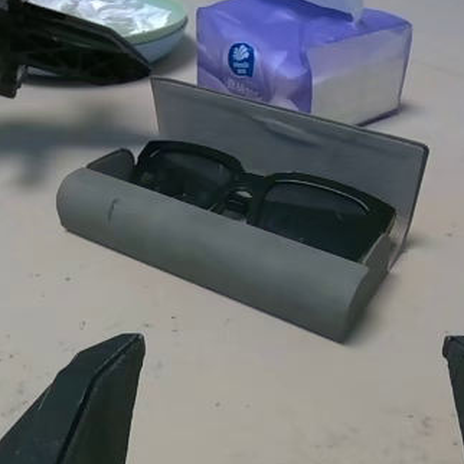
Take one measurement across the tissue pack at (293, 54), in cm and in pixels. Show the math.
Real size ≈ 14.5 cm
Edge pixels: (197, 38), (403, 74)
Apparent size = √((403 − 197)² + (74 − 38)²) = 209 px
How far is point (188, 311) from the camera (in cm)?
23.7
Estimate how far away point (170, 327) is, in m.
0.229
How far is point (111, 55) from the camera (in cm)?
31.5
